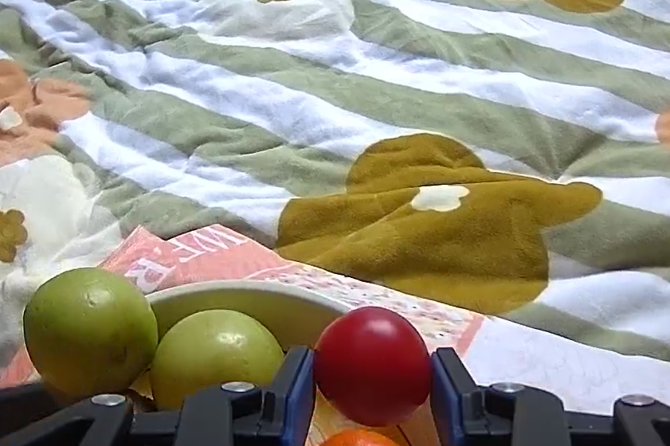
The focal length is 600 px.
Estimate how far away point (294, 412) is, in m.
0.109
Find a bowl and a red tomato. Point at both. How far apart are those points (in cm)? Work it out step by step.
Bowl: pixel (295, 314), depth: about 24.5 cm
Red tomato: pixel (370, 357), depth: about 13.8 cm
Difference in the image plane: about 3.1 cm
Depth difference = 24.5 - 13.8 = 10.7 cm
Straight-line distance = sqrt(difference in the image plane^2 + depth difference^2) = sqrt(3.1^2 + 10.7^2) = 11.1 cm
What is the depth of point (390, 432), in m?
0.221
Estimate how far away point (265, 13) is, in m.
0.828
